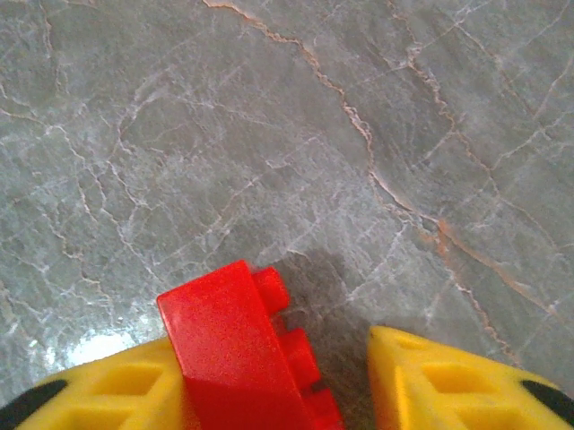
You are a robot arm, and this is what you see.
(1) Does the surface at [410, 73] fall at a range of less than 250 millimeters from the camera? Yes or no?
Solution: yes
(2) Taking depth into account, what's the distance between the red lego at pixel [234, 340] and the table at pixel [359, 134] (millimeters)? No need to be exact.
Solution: 70
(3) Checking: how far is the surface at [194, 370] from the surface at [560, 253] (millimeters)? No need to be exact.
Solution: 102
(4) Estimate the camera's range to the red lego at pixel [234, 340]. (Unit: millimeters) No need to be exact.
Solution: 69
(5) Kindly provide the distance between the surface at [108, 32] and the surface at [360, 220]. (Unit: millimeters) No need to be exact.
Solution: 105
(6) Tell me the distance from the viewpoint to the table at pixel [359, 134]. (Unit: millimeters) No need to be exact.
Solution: 108
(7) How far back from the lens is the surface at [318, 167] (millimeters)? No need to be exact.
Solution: 106
